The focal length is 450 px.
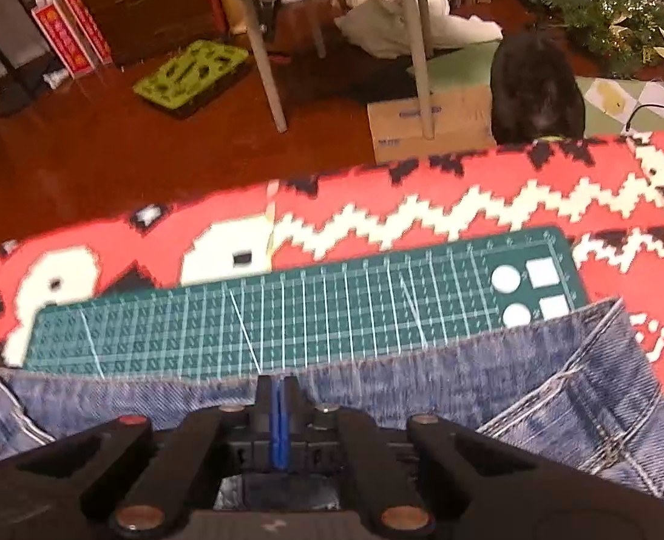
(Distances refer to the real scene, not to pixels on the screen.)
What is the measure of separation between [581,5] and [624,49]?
7.67 inches

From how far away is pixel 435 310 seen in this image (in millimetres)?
190

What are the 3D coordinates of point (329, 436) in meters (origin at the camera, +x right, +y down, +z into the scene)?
(0.000, 0.035, 0.091)

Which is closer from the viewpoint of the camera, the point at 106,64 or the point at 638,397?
the point at 638,397

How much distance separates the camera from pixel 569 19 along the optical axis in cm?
102.7

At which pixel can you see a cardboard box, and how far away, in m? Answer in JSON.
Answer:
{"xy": [460, 123], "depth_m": 0.937}

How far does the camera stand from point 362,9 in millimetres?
1156

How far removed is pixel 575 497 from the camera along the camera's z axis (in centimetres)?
5.6

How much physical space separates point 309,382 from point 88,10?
1.742m

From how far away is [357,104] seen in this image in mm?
1046

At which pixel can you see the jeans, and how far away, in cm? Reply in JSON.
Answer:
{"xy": [562, 394], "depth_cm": 14.2}

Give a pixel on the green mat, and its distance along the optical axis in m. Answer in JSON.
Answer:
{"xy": [290, 308], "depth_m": 0.203}

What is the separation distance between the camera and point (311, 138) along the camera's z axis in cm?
101.0

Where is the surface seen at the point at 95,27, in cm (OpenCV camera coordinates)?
(-89.7, -97.3, 140.9)

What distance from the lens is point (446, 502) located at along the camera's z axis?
0.221ft

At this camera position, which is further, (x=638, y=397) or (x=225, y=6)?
(x=225, y=6)

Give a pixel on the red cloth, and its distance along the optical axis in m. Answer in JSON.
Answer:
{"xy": [472, 205], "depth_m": 0.217}

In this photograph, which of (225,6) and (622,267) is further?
(225,6)

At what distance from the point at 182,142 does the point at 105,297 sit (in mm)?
987

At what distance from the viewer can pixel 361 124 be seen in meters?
1.004

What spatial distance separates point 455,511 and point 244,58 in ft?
4.347
